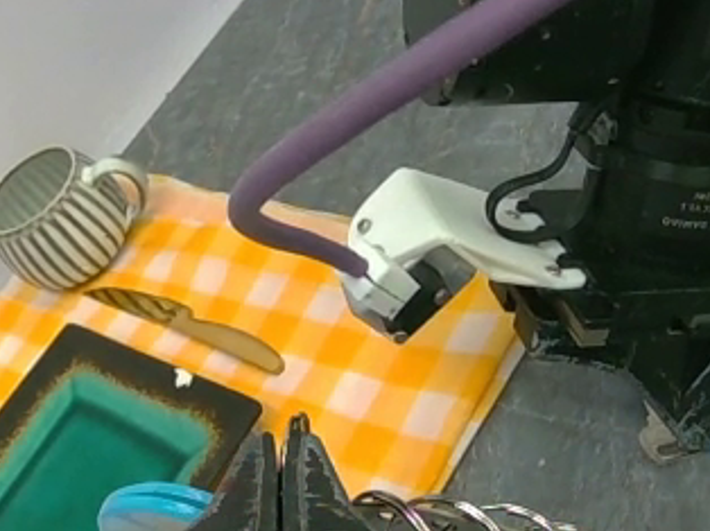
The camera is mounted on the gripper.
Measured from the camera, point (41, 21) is 72.8 centimeters away.
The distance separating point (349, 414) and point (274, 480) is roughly 35.4 centimeters.
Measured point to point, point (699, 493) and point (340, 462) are 17.2 centimeters apart.
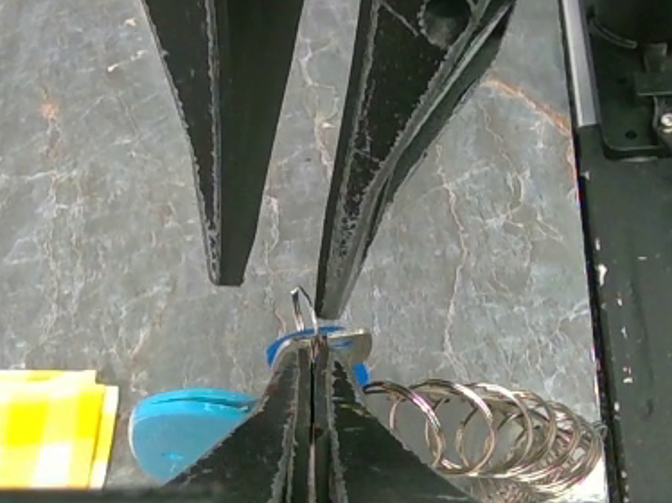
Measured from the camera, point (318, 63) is 48.9 centimeters away.
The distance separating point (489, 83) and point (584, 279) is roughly 14.8 centimeters.
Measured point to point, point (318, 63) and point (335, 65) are 1.2 centimeters apart.
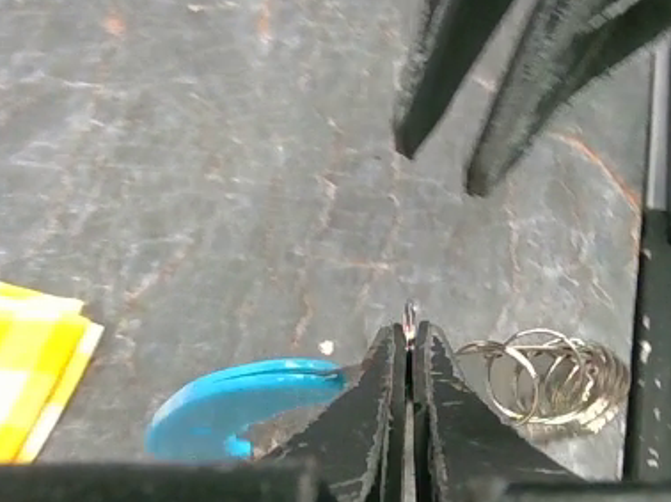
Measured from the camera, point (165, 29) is 49.4 centimeters away.
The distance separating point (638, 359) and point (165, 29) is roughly 37.3 centimeters.
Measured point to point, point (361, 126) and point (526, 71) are 30.3 centimeters apart.
